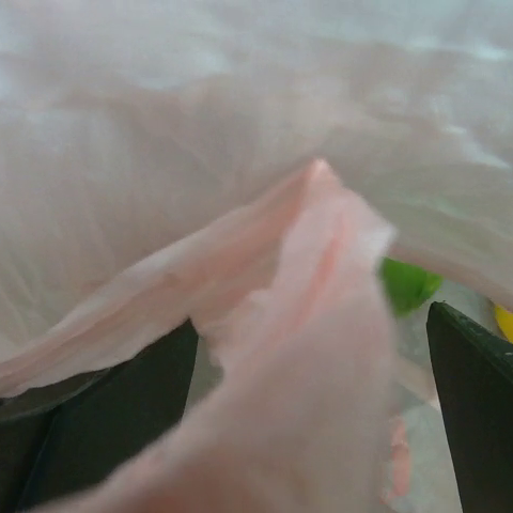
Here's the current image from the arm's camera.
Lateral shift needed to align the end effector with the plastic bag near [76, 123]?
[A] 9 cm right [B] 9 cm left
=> B
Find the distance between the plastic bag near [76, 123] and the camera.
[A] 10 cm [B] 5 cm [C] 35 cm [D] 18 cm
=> D
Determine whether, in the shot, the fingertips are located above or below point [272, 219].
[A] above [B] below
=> B
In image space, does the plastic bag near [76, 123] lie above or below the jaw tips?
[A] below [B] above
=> B
